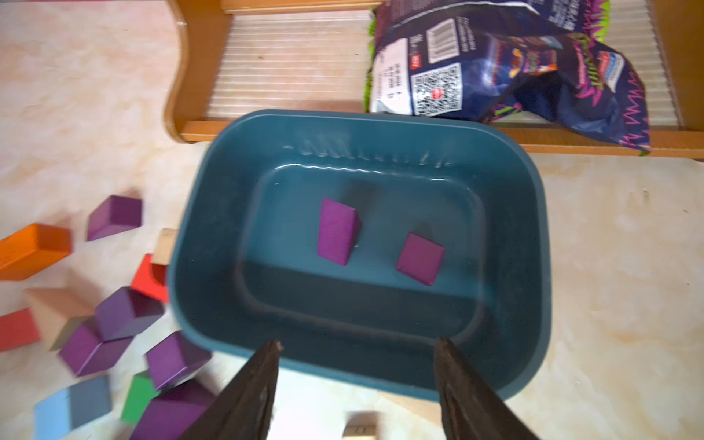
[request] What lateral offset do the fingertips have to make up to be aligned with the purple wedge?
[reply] left by 0.6 inches
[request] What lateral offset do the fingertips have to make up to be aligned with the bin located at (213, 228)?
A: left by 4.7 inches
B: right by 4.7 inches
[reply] A
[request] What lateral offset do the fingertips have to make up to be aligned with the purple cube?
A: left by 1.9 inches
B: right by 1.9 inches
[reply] B
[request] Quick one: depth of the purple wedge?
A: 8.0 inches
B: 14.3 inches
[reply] A
